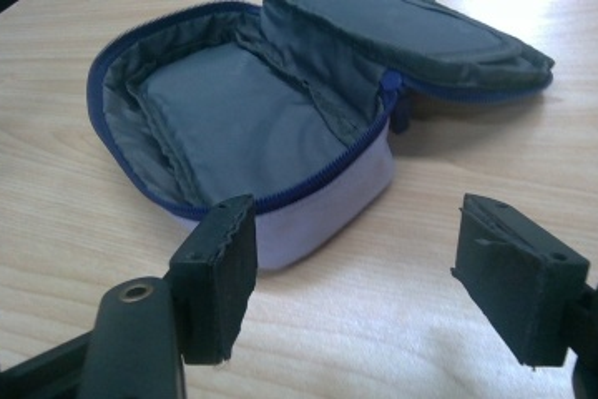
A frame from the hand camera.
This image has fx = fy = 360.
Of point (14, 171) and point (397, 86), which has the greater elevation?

point (397, 86)

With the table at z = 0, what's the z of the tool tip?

5.5 cm

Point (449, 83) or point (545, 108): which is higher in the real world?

point (449, 83)

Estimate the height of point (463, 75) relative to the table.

4.2 cm

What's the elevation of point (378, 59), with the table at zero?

4.2 cm

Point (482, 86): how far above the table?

3.5 cm

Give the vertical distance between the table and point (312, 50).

2.3 cm

